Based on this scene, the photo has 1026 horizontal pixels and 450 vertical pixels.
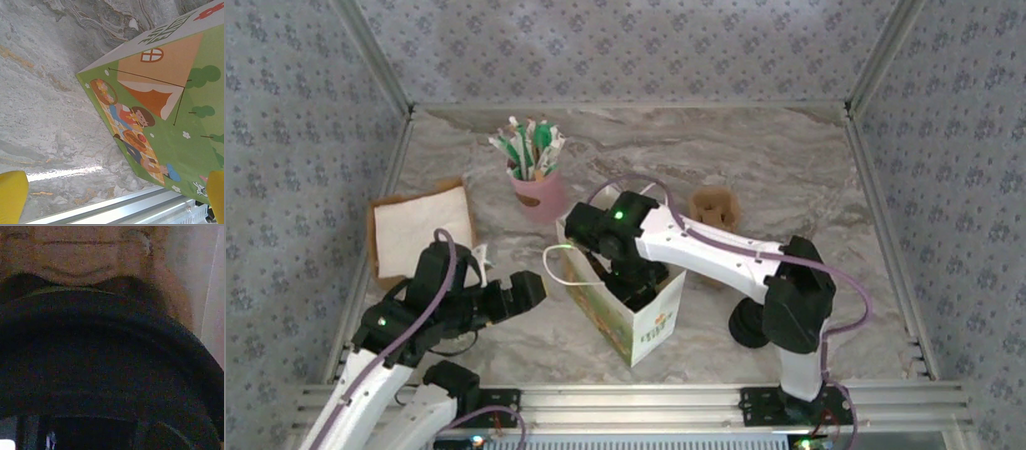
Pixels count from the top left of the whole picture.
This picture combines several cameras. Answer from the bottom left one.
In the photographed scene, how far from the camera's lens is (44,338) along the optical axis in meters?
0.082

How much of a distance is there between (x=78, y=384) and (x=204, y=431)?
0.028 m

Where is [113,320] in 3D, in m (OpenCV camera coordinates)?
(0.000, -0.004, 0.082)

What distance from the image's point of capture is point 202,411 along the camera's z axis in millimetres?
80

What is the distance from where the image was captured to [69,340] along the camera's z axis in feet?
0.267

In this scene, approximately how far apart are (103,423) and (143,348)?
0.070 feet

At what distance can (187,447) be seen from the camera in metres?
0.078

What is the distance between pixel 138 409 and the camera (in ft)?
0.233

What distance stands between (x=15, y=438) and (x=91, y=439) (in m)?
0.016

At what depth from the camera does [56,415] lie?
0.226 feet

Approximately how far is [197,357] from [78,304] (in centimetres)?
3.1

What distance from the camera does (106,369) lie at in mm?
76

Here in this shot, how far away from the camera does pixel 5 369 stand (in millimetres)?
76

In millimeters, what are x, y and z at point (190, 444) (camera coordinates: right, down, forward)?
(16, 22, 76)
